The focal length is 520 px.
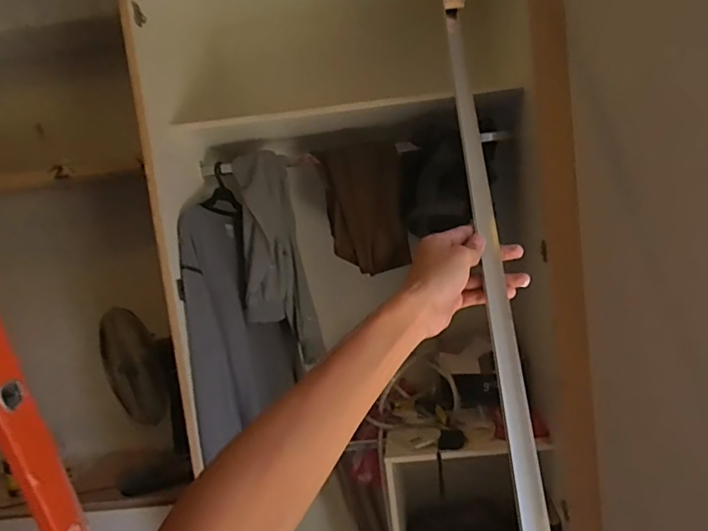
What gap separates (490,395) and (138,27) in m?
1.361

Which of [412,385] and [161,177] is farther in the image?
[412,385]

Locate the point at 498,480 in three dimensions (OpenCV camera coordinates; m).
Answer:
(0.385, 0.573, 1.352)

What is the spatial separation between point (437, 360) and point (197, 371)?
726 mm

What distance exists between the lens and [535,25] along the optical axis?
48.15 inches

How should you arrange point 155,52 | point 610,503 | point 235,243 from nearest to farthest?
point 610,503, point 155,52, point 235,243

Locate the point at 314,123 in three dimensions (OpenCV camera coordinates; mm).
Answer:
(-122, -444, 1680)

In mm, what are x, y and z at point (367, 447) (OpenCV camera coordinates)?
(44, 579, 1635)

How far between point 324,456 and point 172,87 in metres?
1.302

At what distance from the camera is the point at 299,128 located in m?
1.682

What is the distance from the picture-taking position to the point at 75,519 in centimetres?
74.8

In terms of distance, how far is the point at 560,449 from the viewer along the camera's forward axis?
1.317m

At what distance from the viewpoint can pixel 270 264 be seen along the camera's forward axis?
1.533 m

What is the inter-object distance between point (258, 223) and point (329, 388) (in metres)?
1.172

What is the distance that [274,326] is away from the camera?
1.571 meters

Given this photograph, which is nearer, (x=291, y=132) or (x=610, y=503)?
(x=610, y=503)

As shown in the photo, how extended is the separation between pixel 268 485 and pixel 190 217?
116.7 cm

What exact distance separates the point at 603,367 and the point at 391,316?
0.904 metres

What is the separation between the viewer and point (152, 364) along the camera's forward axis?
1953 millimetres

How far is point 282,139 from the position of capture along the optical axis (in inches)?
66.36

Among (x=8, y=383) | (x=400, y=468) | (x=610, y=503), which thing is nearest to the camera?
(x=8, y=383)

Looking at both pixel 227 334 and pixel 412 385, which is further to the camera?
pixel 412 385

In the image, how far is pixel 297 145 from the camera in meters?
1.709
